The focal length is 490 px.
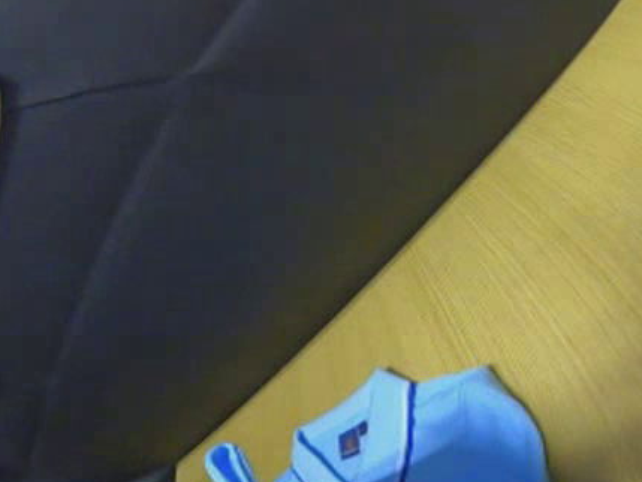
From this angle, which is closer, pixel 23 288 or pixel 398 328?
pixel 23 288

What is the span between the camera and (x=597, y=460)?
0.625 feet

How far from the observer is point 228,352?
18.95 inches

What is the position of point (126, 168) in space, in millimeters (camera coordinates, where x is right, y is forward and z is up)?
(-121, 283, 56)

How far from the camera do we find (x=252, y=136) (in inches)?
11.97

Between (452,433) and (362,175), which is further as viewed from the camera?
(362,175)

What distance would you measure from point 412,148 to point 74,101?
0.242 m

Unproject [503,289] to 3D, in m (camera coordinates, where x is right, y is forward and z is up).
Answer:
(0.129, 0.315, -0.034)

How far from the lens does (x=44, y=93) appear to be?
225 mm

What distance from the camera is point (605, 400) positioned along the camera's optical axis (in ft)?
0.675

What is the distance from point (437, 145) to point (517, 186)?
0.071 metres

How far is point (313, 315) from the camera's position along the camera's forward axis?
0.489m

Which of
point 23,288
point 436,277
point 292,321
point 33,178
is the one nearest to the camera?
point 33,178

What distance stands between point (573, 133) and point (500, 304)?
0.148 metres

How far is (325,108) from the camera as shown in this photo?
0.307m

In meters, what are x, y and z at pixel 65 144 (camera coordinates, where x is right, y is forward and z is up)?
(-0.150, 0.254, 0.072)

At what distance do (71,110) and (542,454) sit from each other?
0.347 meters

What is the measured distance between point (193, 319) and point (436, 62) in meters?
0.319

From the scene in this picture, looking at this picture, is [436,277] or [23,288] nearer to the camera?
[23,288]

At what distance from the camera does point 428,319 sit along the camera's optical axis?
0.376m

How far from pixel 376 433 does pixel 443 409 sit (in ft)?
0.239

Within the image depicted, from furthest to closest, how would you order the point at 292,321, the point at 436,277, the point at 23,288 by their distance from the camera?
the point at 292,321 → the point at 436,277 → the point at 23,288

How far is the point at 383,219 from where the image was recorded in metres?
0.410
